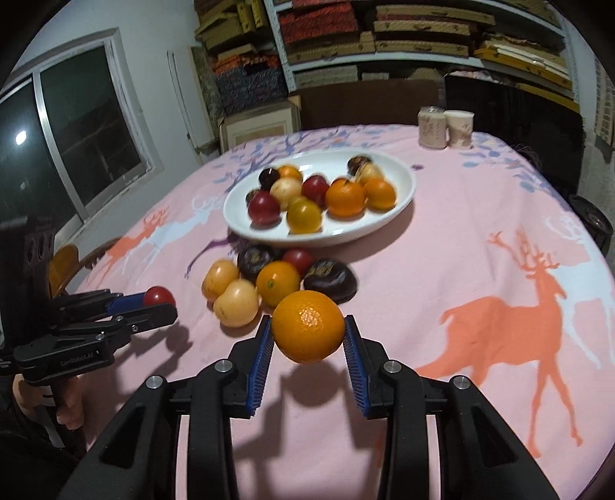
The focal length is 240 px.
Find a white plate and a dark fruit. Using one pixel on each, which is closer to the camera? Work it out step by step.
White plate: pixel (329, 162), depth ≈ 38.4 cm
Dark fruit: pixel (327, 276), depth ≈ 19.3 cm
Comparison: 19.3 < 38.4
Closer to the camera: dark fruit
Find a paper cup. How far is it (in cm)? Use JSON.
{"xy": [460, 122], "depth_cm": 36.1}
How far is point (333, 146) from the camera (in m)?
0.516
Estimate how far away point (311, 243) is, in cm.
22.1
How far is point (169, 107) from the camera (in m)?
1.096
